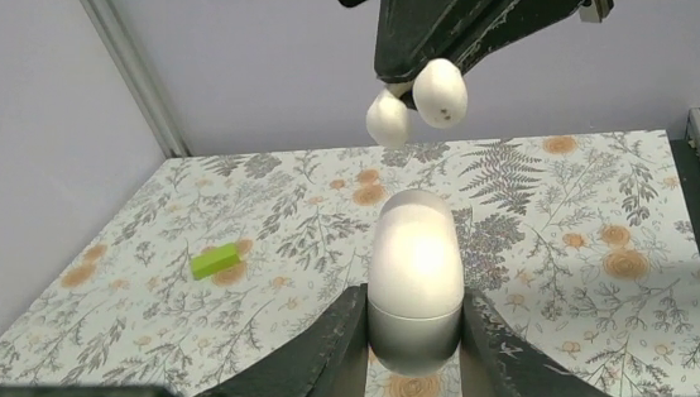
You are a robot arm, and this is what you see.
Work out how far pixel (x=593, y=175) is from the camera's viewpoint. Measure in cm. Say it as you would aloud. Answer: fifty-eight centimetres
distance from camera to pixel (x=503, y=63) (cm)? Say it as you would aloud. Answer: sixty-seven centimetres
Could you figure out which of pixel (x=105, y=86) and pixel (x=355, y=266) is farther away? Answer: pixel (x=105, y=86)
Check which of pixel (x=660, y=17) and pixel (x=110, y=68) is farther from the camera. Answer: pixel (x=110, y=68)
